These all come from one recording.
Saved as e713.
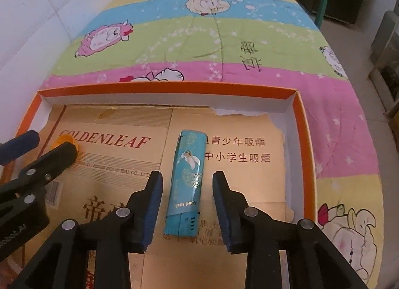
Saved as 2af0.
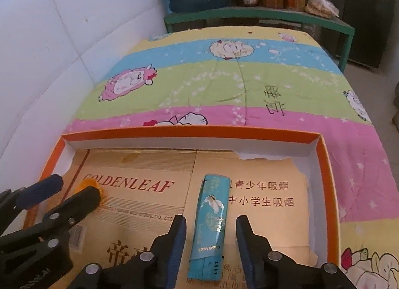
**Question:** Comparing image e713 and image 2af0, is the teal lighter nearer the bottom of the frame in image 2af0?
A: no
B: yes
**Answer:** B

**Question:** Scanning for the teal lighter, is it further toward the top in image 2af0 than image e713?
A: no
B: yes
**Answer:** A

